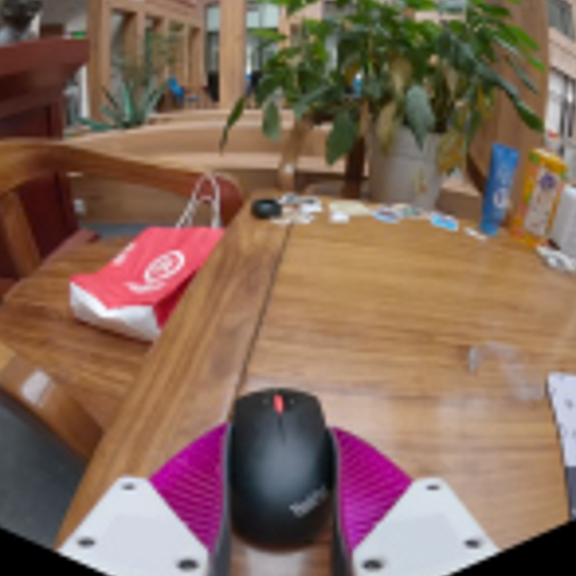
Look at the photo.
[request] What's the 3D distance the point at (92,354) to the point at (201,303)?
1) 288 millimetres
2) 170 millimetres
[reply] 1)
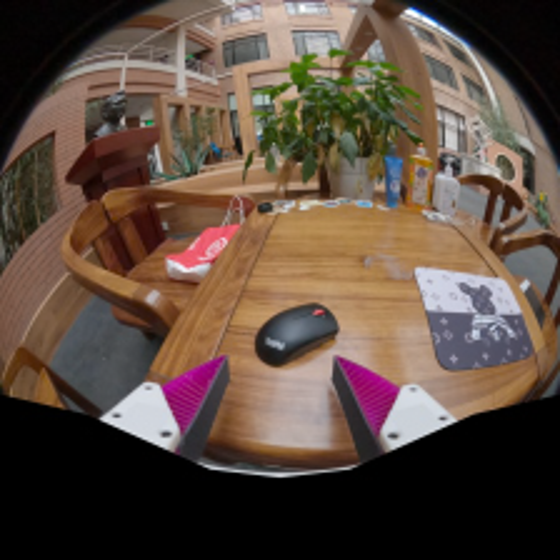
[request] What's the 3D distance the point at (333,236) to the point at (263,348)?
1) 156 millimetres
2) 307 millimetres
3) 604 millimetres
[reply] 2)
